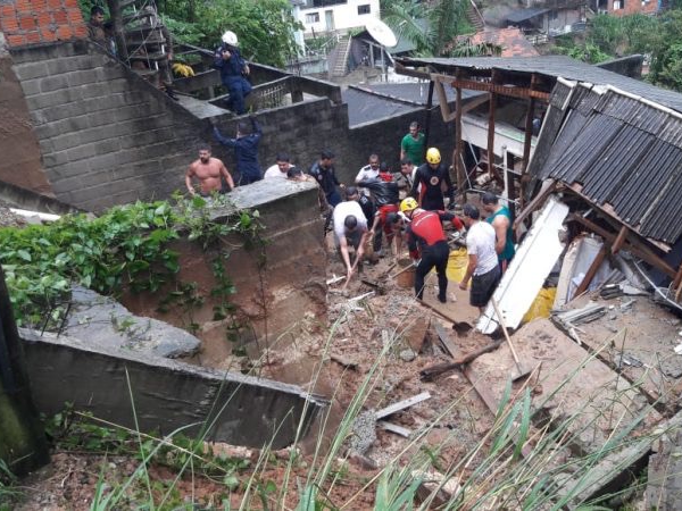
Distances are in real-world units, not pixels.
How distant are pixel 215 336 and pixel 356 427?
1194 mm

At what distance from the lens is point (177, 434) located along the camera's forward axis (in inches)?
126

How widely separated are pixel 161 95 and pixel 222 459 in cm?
653

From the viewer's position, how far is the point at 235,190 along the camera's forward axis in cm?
491

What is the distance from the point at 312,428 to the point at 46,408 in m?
1.57

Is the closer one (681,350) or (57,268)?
(57,268)

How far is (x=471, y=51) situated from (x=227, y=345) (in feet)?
45.0

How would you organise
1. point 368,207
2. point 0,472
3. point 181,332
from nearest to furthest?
1. point 0,472
2. point 181,332
3. point 368,207

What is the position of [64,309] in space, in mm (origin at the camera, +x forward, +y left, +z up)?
(3635, 1457, -285)

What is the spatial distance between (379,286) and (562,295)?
7.02 feet

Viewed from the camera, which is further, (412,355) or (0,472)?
(412,355)

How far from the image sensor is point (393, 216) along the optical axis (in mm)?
8692

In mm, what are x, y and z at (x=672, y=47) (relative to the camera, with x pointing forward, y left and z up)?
(19019, -9723, 6128)

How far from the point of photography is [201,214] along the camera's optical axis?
14.7 ft

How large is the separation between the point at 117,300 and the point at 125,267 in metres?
0.21

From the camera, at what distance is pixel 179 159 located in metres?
9.27

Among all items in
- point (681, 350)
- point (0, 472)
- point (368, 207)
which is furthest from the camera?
point (368, 207)

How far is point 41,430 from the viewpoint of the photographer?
8.98ft

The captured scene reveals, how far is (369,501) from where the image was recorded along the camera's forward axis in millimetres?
3055

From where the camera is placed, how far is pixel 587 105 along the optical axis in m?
8.11

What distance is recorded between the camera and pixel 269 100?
38.8 feet

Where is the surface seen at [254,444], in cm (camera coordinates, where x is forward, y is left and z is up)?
(352, 45, -99)
